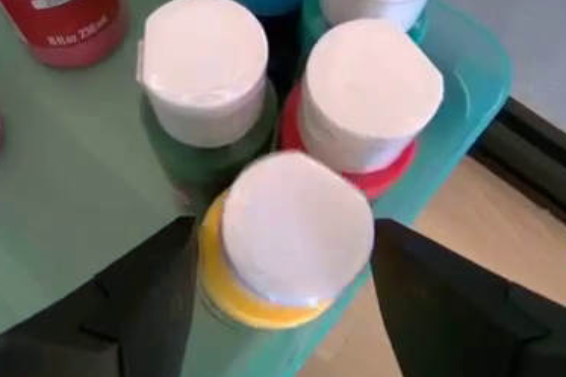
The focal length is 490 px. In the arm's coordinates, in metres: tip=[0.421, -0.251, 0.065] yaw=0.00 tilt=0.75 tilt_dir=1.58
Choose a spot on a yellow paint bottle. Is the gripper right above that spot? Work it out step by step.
Yellow paint bottle: at (286, 226)
Going straight down, the gripper lands at: (290, 239)
Offset right in the picture ~ -0.003 m
Offset up in the picture ~ -0.004 m
Picture right, in the arm's axes = (cos(yaw), sin(yaw)) = (cos(0.00), sin(0.00)) = (1.000, 0.000)
Picture up, in the arm's axes = (-sin(yaw), cos(yaw)) = (0.000, 1.000)
Move = offset right * picture right + offset up * picture up = -0.003 * (1.000, 0.000) + (-0.004) * (0.000, 1.000) = (-0.003, -0.004) m
New position = tip + move = (0.421, -0.251) + (-0.003, -0.004) = (0.418, -0.255) m
Distance to move = sqrt((-0.003)**2 + (-0.004)**2) = 0.005 m
Lined up (within 0.02 m)? 0.005 < 0.02, so yes
